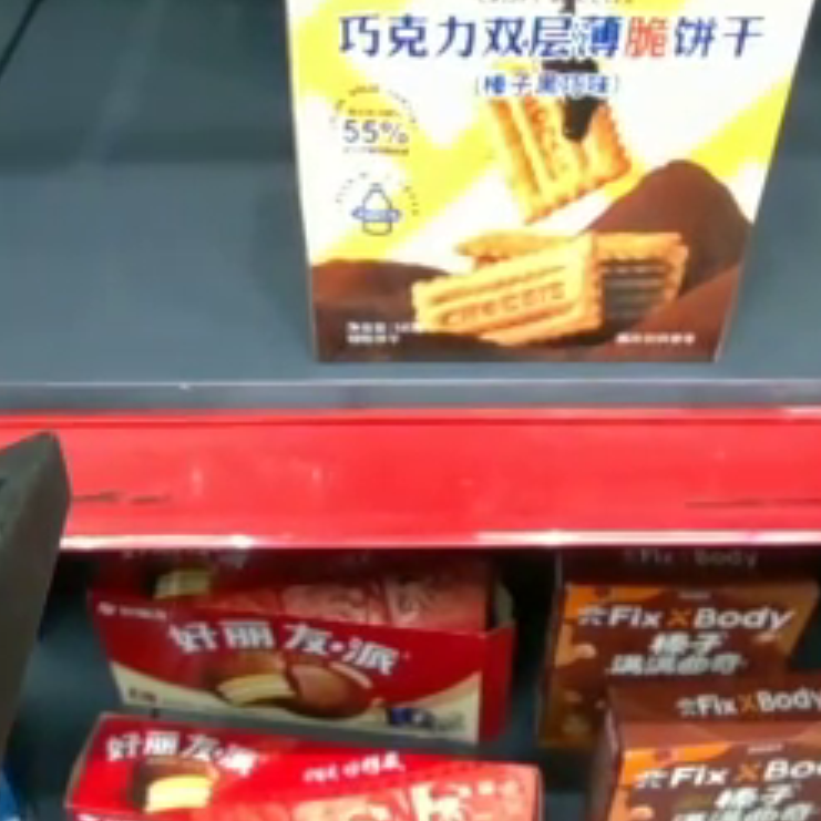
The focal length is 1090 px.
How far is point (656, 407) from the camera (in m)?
0.280
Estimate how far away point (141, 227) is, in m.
0.333
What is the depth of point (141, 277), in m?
0.313
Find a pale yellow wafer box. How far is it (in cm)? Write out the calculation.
Location: (546, 54)
Edges: (297, 136), (776, 136)
Apparent size = 776 − 297 = 479 px
Physical size ≈ 10.6 cm
Depth = focal length × physical size ÷ apparent size = 1090 × 10.6 ÷ 479 = 24.1 cm
